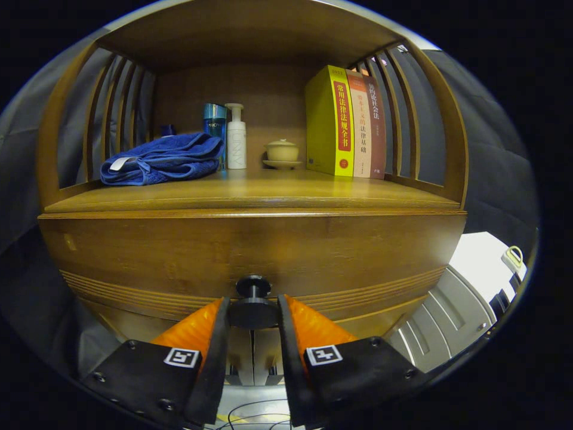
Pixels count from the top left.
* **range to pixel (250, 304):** 11.1 cm
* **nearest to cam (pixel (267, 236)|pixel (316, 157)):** pixel (267, 236)
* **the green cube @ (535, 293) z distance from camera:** not found
